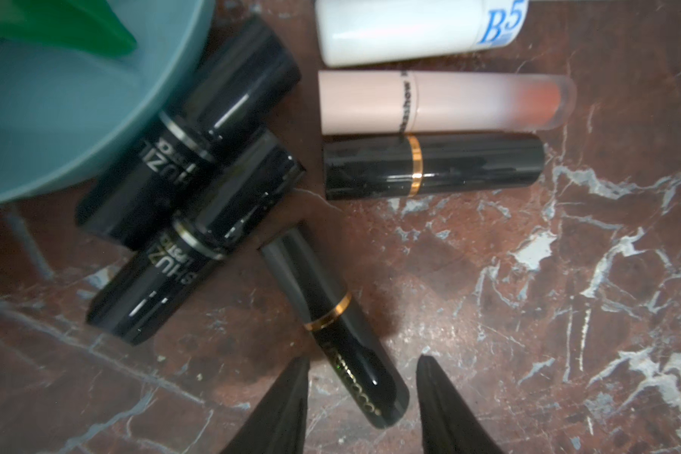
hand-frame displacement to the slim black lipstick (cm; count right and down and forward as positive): (-1, -2, 0)
